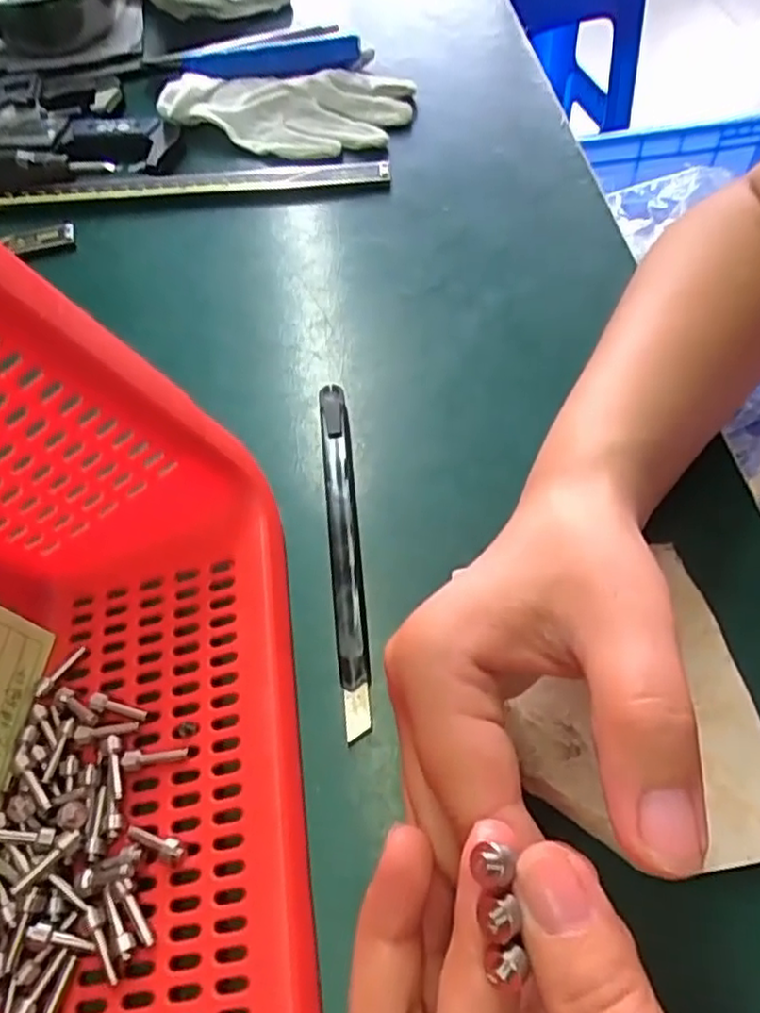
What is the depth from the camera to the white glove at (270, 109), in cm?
42.5
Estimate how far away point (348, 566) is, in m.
0.268
